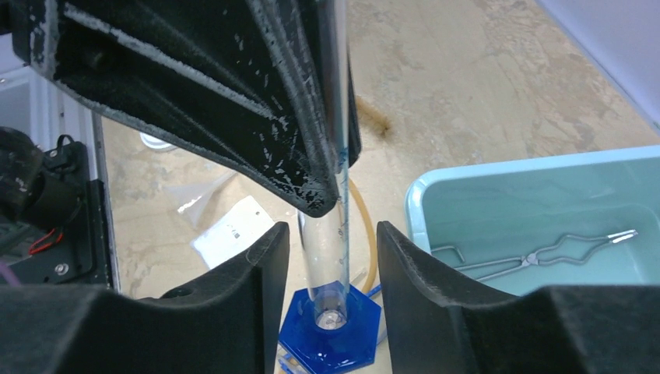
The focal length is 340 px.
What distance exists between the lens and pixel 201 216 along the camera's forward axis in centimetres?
43.3

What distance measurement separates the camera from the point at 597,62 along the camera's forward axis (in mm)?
481

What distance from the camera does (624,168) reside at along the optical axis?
0.279 metres

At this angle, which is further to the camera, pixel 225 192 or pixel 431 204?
pixel 225 192

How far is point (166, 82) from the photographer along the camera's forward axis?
3.41 inches

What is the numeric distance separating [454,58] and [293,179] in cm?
48.6

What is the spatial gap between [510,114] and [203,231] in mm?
435

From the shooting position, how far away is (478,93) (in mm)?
475

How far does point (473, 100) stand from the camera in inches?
18.52

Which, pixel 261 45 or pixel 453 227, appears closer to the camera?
pixel 261 45

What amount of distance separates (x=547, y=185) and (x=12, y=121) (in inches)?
28.55

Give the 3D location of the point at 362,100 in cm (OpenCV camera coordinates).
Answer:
(3.7, -13.1, 48.4)

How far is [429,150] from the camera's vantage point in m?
0.446

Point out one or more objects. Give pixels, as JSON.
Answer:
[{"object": "clear cylinder", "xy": [325, 257]}]

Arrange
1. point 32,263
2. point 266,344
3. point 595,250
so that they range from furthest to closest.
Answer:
point 32,263, point 595,250, point 266,344

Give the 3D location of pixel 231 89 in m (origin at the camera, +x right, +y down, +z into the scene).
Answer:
(-0.026, -0.026, 0.084)

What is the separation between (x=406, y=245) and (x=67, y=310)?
0.092m

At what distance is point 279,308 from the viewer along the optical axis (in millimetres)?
123
